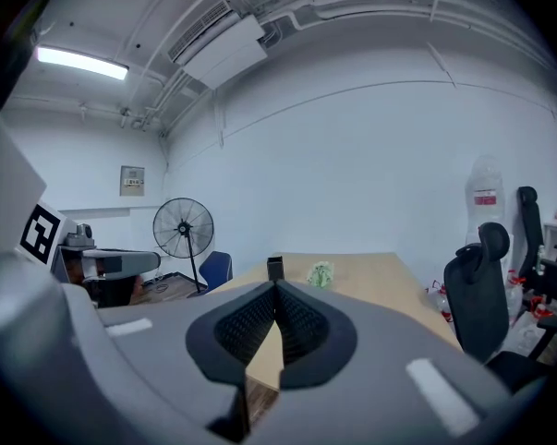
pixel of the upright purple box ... No upright purple box in view.
dist the point at (170, 162) to the point at (170, 115) (feet) ... 3.2
flowers pixel ... (319, 274)
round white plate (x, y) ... No round white plate in view.
the point at (341, 123) depth (from camera) (feet) ... 3.1
